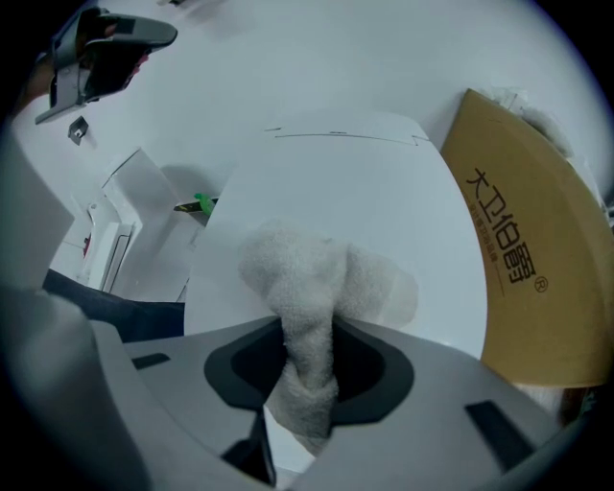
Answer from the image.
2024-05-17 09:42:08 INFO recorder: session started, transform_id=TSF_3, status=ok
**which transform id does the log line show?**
the log line shows the transform id TSF_3.

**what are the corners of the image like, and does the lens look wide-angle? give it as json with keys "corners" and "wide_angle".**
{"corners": "dark", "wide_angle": true}

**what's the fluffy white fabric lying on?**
it's lying on a smooth white surface, partly held between the gripper's jaws.

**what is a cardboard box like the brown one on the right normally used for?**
it's normally used for packing, storing or shipping things.

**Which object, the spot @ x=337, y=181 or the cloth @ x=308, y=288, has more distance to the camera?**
the spot @ x=337, y=181

